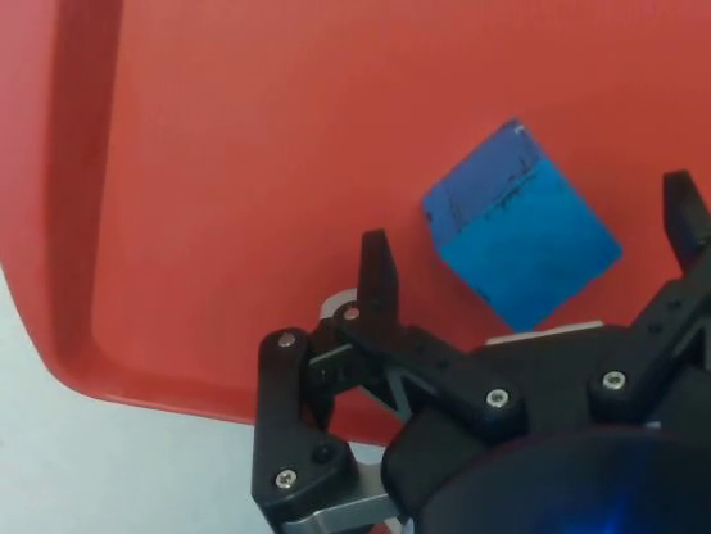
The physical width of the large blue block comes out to 49 mm.
